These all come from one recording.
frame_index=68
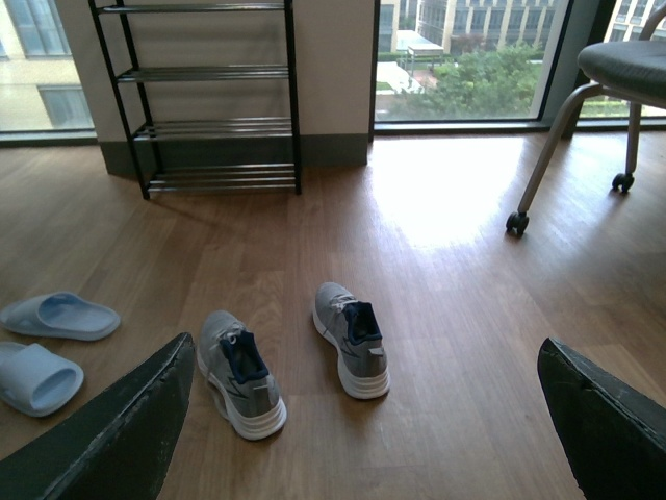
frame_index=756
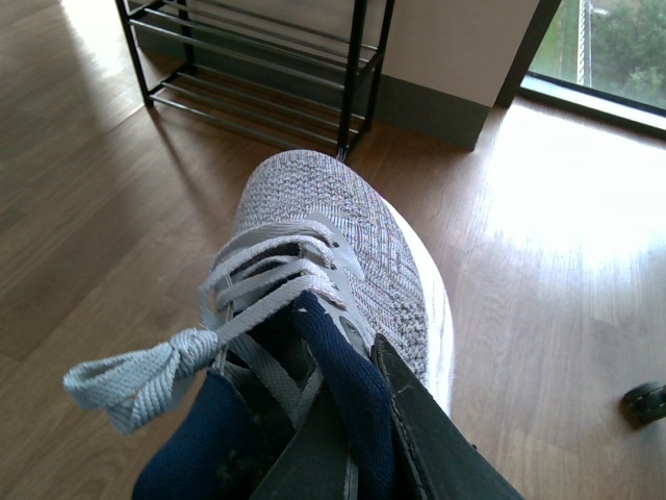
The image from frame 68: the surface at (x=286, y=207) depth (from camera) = 1.26 m
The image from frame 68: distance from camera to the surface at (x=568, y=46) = 1.67 m
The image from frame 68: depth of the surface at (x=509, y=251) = 1.05 m
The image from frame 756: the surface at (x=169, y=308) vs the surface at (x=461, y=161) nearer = The surface at (x=169, y=308)
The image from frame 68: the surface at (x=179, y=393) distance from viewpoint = 0.09 m
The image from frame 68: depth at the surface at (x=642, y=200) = 1.29 m
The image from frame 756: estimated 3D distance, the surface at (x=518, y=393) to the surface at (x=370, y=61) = 0.65 m
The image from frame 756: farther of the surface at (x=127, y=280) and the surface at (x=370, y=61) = The surface at (x=370, y=61)
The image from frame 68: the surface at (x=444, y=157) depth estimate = 1.62 m
